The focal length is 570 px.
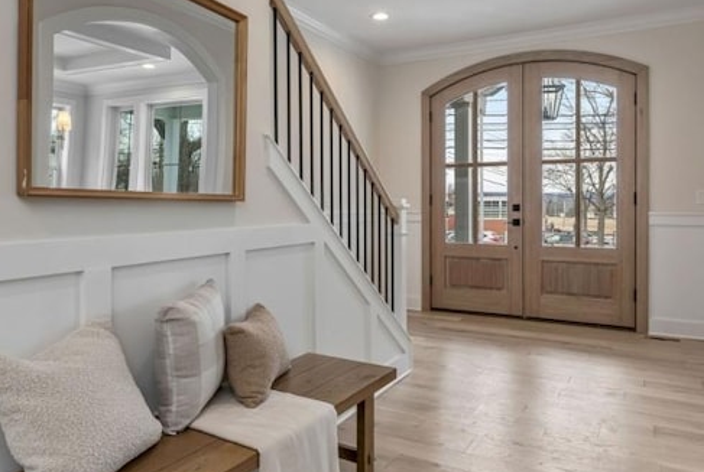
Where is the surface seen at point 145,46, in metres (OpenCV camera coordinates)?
(-0.66, -0.61, 1.76)

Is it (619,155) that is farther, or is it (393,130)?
(393,130)

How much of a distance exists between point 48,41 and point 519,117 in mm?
4496

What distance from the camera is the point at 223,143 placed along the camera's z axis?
2.06 meters

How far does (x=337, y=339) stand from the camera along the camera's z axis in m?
2.89

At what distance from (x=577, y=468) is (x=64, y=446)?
6.73 ft

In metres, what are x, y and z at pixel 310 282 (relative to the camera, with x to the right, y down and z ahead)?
(-0.20, 0.22, 2.63)

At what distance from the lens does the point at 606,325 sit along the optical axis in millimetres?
5050

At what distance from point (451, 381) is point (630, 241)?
2.38m

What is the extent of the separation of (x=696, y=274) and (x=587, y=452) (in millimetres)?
2797

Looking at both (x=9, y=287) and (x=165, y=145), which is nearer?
(x=9, y=287)

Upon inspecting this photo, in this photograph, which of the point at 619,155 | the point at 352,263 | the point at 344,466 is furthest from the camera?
the point at 619,155

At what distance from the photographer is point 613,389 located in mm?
3461

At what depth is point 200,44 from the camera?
1.95 m

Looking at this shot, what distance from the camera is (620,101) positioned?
4.89m

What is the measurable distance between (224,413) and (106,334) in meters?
0.46

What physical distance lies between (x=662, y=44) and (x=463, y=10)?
66.4 inches

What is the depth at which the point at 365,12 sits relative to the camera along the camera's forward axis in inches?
177

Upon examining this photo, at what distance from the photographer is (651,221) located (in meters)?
4.82

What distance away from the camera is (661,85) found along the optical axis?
474cm

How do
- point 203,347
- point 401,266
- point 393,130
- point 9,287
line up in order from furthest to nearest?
1. point 393,130
2. point 401,266
3. point 203,347
4. point 9,287

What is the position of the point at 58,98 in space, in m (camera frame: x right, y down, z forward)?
(-0.80, -0.37, 1.50)

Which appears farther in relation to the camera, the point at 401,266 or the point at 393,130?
the point at 393,130
